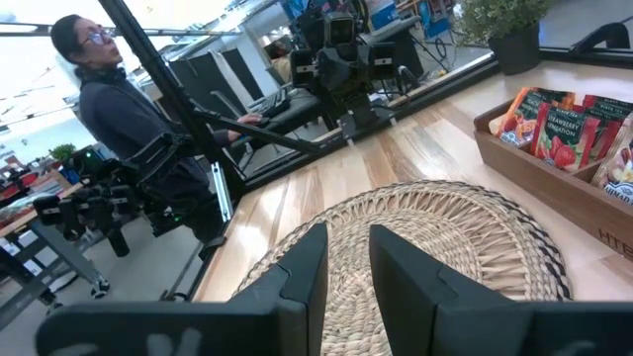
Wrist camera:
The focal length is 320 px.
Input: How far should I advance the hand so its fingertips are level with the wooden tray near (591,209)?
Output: 12.7cm
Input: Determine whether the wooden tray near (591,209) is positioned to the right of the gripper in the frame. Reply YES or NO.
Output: YES
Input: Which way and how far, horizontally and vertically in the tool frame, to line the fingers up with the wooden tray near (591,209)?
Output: 20.0cm right and 5.2cm down
